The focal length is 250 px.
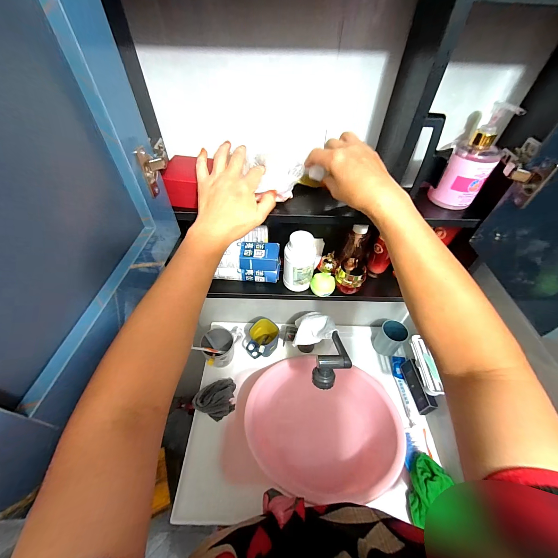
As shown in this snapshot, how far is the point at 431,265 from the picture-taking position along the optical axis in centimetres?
28.4

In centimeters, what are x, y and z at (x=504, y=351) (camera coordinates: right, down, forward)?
(22.2, 7.2, 25.0)

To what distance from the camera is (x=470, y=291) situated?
276 millimetres

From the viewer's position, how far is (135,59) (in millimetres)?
332

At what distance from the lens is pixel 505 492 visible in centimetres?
18.4

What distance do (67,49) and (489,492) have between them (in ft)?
1.59

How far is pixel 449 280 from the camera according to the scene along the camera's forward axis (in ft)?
0.92

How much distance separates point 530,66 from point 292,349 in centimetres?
72.9

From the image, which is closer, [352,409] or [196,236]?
[196,236]

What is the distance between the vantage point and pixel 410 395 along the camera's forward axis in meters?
0.68

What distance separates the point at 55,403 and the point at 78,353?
0.04m

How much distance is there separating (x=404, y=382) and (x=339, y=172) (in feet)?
2.08

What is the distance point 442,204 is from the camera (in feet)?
1.39

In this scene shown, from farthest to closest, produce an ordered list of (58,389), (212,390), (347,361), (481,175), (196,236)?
(212,390)
(347,361)
(481,175)
(196,236)
(58,389)

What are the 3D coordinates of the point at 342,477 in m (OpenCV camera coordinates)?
(0.152, 0.473, 0.603)

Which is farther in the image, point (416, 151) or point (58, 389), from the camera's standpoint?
point (416, 151)

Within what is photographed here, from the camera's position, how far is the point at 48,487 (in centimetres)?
18.3

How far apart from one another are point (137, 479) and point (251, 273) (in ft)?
1.21

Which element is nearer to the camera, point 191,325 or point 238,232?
point 191,325

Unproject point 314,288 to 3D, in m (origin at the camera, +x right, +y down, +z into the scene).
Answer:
(0.071, 0.020, 0.514)

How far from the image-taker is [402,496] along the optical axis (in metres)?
0.56

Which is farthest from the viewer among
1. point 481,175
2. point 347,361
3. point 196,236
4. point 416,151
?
point 347,361

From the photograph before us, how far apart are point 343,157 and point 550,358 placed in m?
0.42
